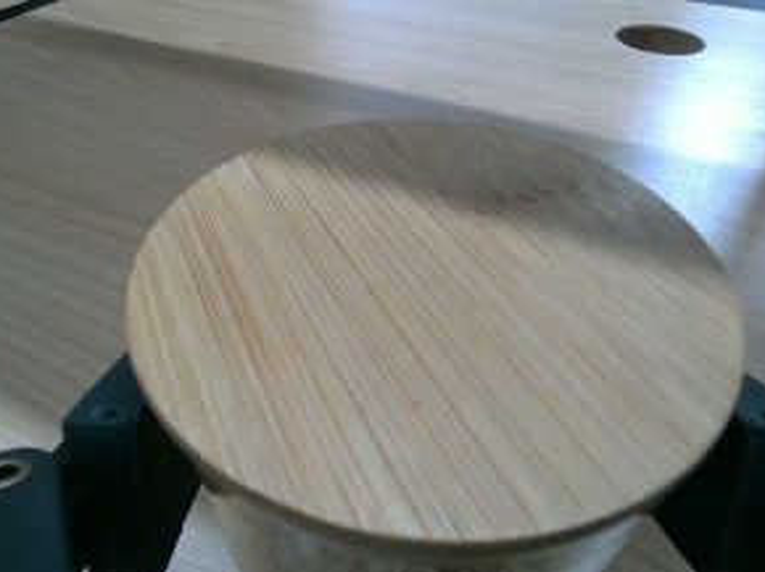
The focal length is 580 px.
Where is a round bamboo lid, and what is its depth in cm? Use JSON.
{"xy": [433, 322], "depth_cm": 5.0}
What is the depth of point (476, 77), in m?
0.300
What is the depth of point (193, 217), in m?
0.061
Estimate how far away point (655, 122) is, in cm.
26.6
